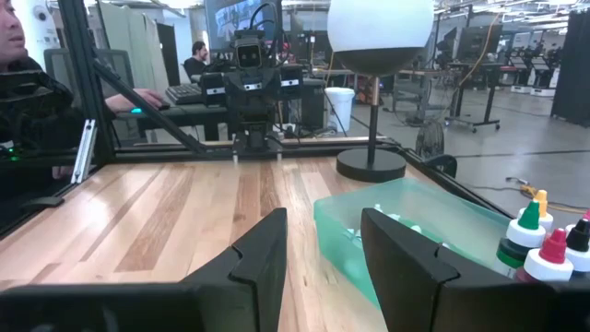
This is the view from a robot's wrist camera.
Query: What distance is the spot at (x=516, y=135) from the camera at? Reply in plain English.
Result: It's 418.0 cm away.
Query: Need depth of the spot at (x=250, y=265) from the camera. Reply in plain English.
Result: About 6.5 cm.
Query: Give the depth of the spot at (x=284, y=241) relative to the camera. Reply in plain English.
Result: The camera is 9.4 cm from the spot at (x=284, y=241).
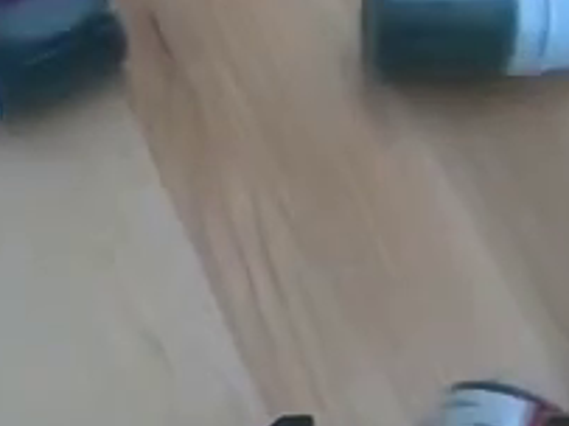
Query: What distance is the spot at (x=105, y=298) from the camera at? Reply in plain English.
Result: It's 14.2 cm away.
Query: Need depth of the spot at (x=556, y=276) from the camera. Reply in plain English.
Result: About 14.5 cm.
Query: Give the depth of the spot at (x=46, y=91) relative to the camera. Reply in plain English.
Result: The camera is 15.0 cm from the spot at (x=46, y=91).
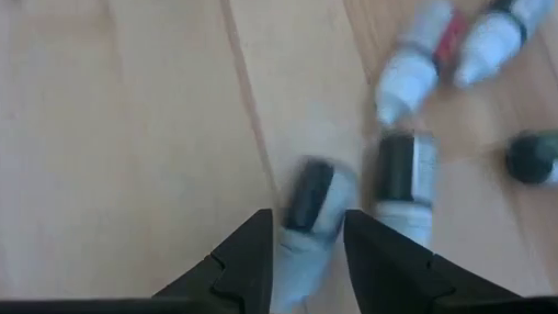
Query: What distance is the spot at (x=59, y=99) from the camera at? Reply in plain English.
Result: It's 12.3 cm away.
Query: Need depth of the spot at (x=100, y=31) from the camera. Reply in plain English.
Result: About 13.0 cm.
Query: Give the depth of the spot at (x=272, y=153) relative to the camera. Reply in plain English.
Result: The camera is 12.7 cm from the spot at (x=272, y=153).
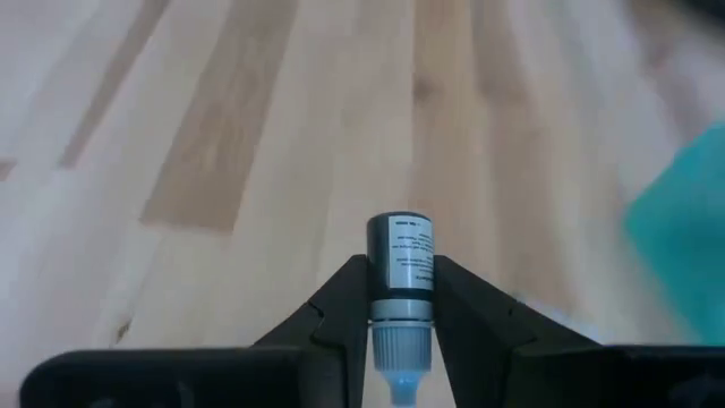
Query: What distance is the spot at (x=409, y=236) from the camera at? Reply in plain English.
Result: It's 10.0 cm away.
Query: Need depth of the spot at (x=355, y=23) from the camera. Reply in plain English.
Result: About 26.8 cm.
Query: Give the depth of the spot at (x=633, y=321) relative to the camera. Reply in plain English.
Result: The camera is 17.6 cm from the spot at (x=633, y=321).
